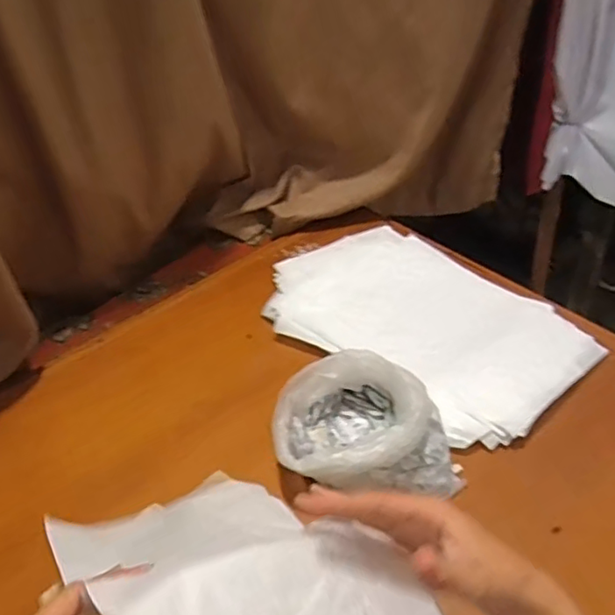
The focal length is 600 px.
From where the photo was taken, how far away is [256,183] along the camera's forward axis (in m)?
1.078

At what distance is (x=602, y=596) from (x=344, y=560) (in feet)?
1.125

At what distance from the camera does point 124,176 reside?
86.6 cm

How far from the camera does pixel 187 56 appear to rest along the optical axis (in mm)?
803

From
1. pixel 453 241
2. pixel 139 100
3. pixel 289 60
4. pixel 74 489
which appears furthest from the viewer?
pixel 453 241

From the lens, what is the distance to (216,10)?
847 millimetres

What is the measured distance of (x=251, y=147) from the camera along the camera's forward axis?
1.036 metres

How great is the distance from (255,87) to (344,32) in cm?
16.4

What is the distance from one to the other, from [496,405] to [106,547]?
46.0cm

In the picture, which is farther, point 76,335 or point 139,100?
point 76,335

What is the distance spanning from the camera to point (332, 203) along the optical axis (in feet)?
3.389

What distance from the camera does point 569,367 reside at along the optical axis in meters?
0.757

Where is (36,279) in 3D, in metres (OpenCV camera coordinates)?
(-0.416, -0.044, 0.927)

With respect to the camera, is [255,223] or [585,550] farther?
[255,223]

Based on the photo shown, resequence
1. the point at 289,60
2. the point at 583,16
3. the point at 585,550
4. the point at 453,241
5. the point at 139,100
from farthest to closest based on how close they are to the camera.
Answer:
1. the point at 453,241
2. the point at 583,16
3. the point at 289,60
4. the point at 139,100
5. the point at 585,550

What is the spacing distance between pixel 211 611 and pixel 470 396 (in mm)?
481

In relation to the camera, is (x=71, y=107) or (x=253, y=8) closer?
(x=71, y=107)

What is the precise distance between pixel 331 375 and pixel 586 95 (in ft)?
2.533

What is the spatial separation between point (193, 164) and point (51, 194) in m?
0.216

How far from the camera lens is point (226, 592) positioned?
34.3cm

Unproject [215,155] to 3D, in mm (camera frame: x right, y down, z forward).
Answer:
(-146, -240, 954)

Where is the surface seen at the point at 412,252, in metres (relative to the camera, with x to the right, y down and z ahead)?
(0.168, -0.088, 0.967)

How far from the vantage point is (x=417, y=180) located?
1.221m
